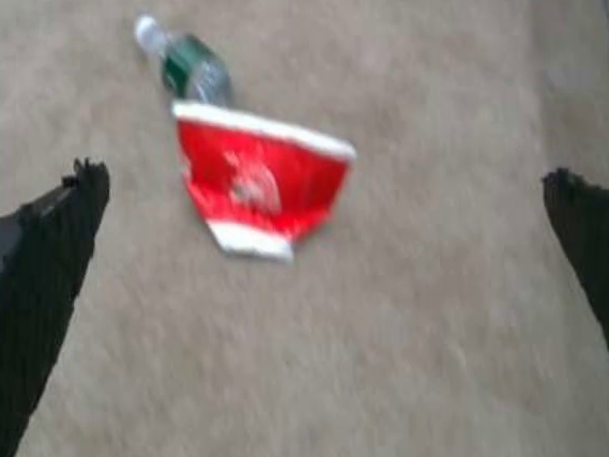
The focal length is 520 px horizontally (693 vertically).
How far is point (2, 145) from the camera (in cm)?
54.3
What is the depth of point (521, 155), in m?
0.595
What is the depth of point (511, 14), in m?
0.804
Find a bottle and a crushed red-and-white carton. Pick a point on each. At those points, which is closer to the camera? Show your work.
Bottle: pixel (195, 75), depth ≈ 54.6 cm
Crushed red-and-white carton: pixel (262, 179), depth ≈ 46.0 cm
Depths: 46.0 < 54.6
Answer: crushed red-and-white carton
